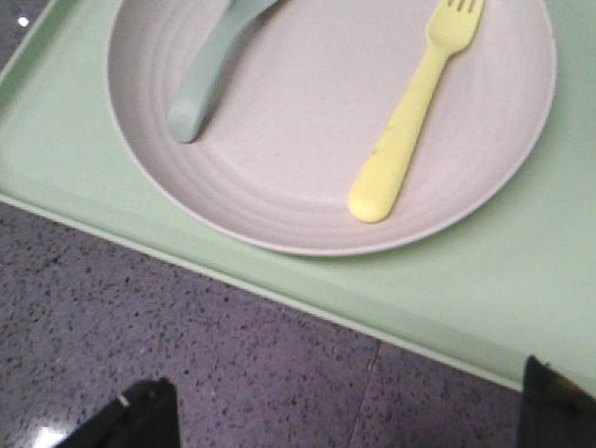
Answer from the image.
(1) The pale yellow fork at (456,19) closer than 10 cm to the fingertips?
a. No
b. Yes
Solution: a
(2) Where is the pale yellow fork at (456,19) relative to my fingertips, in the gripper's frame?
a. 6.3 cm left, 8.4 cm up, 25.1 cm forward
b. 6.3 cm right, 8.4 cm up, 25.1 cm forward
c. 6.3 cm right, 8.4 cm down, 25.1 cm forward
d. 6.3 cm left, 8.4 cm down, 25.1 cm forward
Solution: b
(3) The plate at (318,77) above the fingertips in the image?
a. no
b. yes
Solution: b
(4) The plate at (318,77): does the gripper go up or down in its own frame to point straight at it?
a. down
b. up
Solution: b
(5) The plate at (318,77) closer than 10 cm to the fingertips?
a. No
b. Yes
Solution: a
